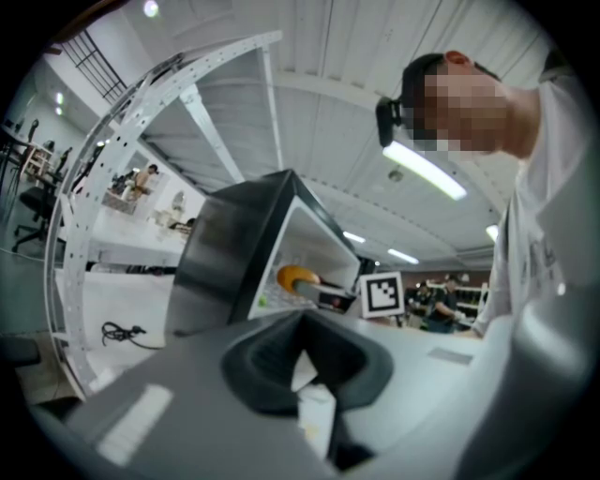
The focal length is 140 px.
When you look at this photo, can you tell me which of the two, the point at (258, 286) or the point at (382, 222), is positioned farther away from the camera that took it?
=> the point at (382, 222)
Find the depth of the point at (394, 223). (in cm) Roughly is fine. Say it as you would aloud.
=> two hundred ninety-nine centimetres
The point at (348, 253) and the point at (406, 244): which is further from the camera?
=> the point at (406, 244)
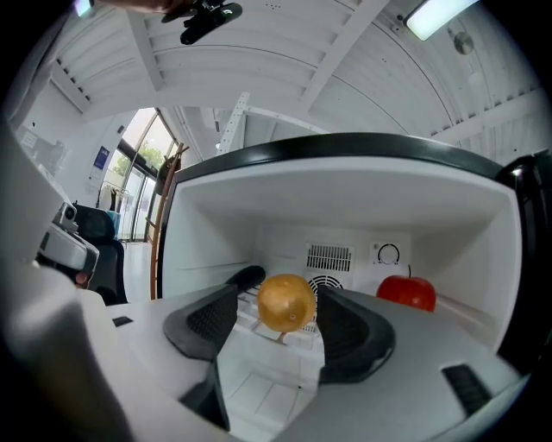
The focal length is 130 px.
When you look at this photo, can you tell me which of the two, the point at (188, 291) or the point at (287, 111), is positioned farther away from the camera that took it?
=> the point at (287, 111)
Find the depth of the point at (282, 266). (in cm) Roughly is fine. Say it as you would aloud.
=> twenty-eight centimetres
The point at (321, 162) and the point at (175, 127): which is further from the camera?
=> the point at (175, 127)
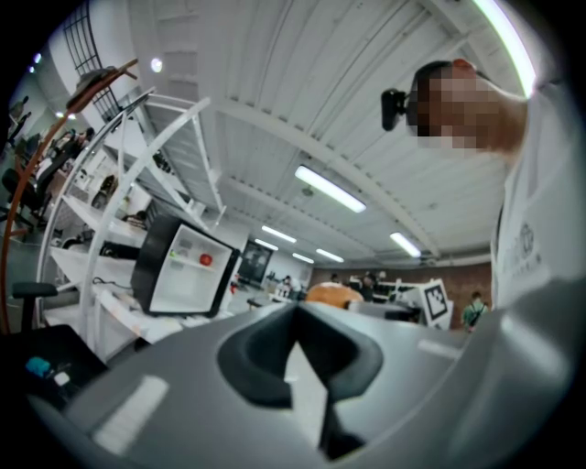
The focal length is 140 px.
When you look at this photo, can you tell me which of the two, the point at (390, 182) or the point at (276, 240), is positioned farther away from the camera that took it?
=> the point at (276, 240)
Find the depth of the point at (231, 194). (in cm) Roughly is fine. Say it as you would aloud.
=> three hundred seventy-seven centimetres
The point at (340, 185) and the point at (374, 264): which is further from the camera?
=> the point at (374, 264)
